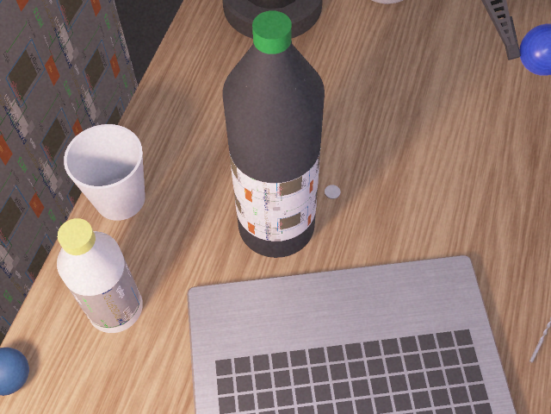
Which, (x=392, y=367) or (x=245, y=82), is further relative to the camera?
(x=392, y=367)

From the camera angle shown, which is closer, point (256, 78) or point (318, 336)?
point (256, 78)

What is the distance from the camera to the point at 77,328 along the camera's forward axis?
29.06 inches

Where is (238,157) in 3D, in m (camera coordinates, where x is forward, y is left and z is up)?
(0.634, 0.034, 0.045)

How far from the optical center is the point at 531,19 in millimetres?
957

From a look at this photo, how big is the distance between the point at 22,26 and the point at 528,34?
93.1cm

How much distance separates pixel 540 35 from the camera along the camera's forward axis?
572 millimetres

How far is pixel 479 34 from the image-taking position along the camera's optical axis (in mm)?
944

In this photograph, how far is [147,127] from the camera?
871mm

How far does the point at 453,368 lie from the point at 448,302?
0.072 metres

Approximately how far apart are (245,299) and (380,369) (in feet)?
0.513

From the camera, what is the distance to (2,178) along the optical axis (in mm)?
1280

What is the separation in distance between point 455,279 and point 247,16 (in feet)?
1.427

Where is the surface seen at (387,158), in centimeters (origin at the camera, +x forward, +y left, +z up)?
(84.3, -13.6, 5.9)

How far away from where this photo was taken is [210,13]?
0.970 metres

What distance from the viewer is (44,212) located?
146.9cm

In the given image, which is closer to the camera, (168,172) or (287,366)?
(287,366)
